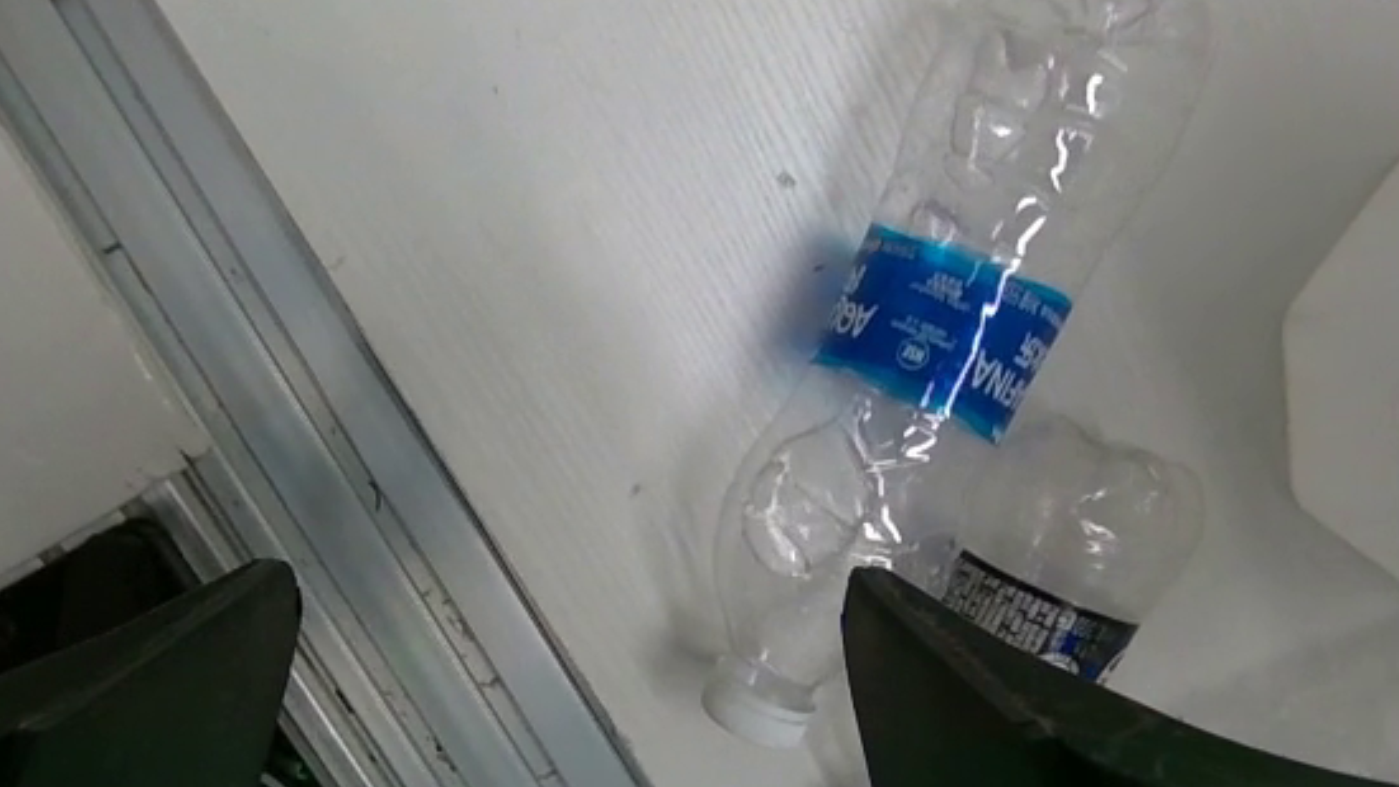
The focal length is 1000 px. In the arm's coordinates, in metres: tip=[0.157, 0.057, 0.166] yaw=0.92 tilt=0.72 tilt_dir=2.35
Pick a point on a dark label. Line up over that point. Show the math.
Dark label: pixel (1080, 641)
Going straight down, the gripper lands at: (524, 439)
Offset right in the picture ≈ 0.150 m
Offset up in the picture ≈ -0.050 m
Picture right, in the arm's axes = (cos(yaw), sin(yaw)) = (cos(0.92), sin(0.92)) = (0.606, 0.796)
Picture up, in the arm's axes = (-sin(yaw), cos(yaw)) = (-0.796, 0.606)
Move = offset right × picture right + offset up × picture up = 0.150 × (0.606, 0.796) + (-0.050) × (-0.796, 0.606) = (0.131, 0.089) m
Goal = tip + move = (0.157, 0.057) + (0.131, 0.089) = (0.288, 0.146) m
Length of the move = √(0.131² + 0.089²) = 0.158 m
Lined up before moving (within 0.02 m)? 0.158 ≥ 0.02, so no
